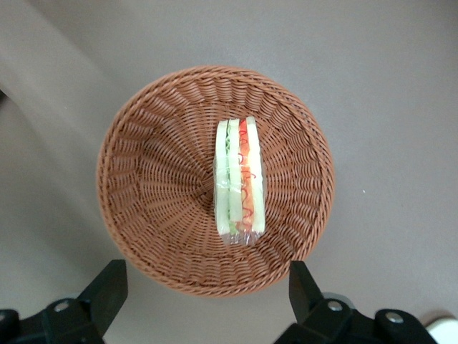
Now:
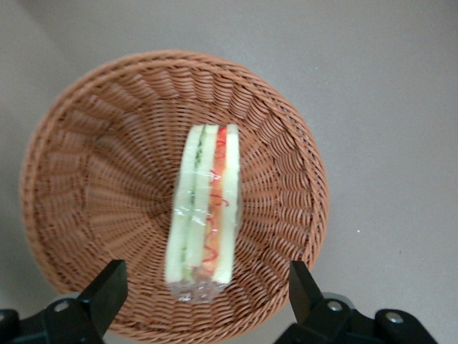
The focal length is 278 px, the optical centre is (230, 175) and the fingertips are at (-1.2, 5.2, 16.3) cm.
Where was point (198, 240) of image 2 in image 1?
[238, 203]
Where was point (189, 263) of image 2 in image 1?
[233, 219]
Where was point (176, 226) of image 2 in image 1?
[220, 196]
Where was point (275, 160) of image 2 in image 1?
[287, 140]
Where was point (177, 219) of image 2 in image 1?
[219, 191]
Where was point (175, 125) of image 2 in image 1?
[205, 123]
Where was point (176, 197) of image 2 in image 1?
[216, 176]
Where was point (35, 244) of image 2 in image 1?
[112, 228]
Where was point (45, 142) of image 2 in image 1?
[111, 149]
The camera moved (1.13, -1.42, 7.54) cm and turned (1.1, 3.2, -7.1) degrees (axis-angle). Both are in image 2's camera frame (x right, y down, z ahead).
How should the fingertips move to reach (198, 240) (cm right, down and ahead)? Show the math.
Match in image 1: (238, 203)
Lens distortion: small
With the camera's turn undone = (238, 203) rotated by (-1.1, -3.2, 7.1) degrees = (219, 208)
Parallax in y = 208 - 240 = -32 px
Pixels from centre = 208 - 175 = 33 px
Depth = (focal length * move down - pixels from centre * move ahead) / parallax = (278 * (-1.42) - 33 * 7.54) / (-32) = (-394.76 - 248.82) / (-32) = -643.58 / (-32) = 20.1 cm
Right of the camera = (x - centre x) * depth / focal length = (198 - 230) * 20.1 / 278 = -2.3 cm
Down from the camera = (y - centre y) * depth / focal length = (240 - 175) * 20.1 / 278 = 4.7 cm
From the fingertips = (right, down, depth) - fingertips = (-2.3, 4.7, 20.1) - (-1.2, 5.2, 16.3) = (-1.1, -0.5, 3.8) cm
If I closed now, would that point be between the fingertips? no
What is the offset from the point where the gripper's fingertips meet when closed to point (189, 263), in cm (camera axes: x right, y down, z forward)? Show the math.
Match in image 1: (233, 219)
Lens distortion: small
With the camera's turn undone = (233, 219) rotated by (-1.1, -3.2, 7.1) degrees = (212, 224)
Parallax in y = 224 - 263 = -39 px
Pixels from centre = 224 - 175 = 49 px
Depth = (focal length * move down - pixels from centre * move ahead) / parallax = (278 * (-1.42) - 49 * 7.54) / (-39) = (-394.76 - 369.46) / (-39) = -764.22 / (-39) = 19.6 cm
Right of the camera = (x - centre x) * depth / focal length = (189 - 230) * 19.6 / 278 = -2.9 cm
Down from the camera = (y - centre y) * depth / focal length = (263 - 175) * 19.6 / 278 = 6.2 cm
From the fingertips = (right, down, depth) - fingertips = (-2.9, 6.2, 19.6) - (-1.2, 5.2, 16.3) = (-1.7, 1.0, 3.3) cm
If I closed now, would that point be between the fingertips? no
